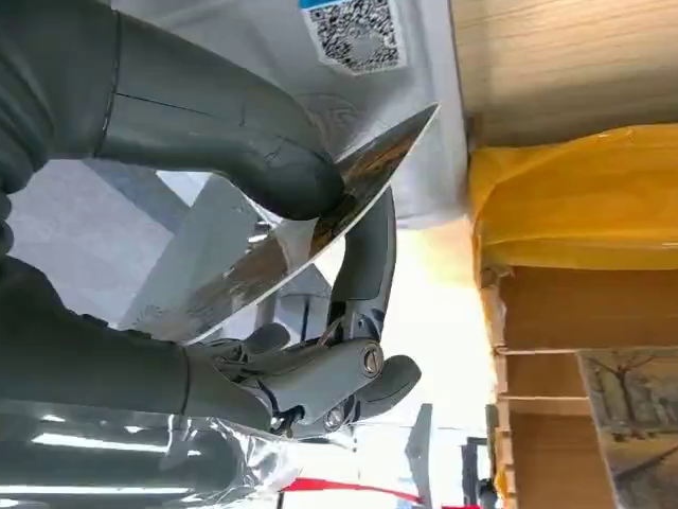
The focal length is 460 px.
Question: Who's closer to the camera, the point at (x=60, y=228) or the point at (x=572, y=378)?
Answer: the point at (x=572, y=378)

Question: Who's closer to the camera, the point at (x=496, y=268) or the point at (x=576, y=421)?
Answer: the point at (x=496, y=268)

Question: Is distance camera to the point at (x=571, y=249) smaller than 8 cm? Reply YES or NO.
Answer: NO

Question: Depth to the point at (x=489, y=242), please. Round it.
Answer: 15 cm

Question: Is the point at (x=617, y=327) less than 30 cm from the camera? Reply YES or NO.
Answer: YES

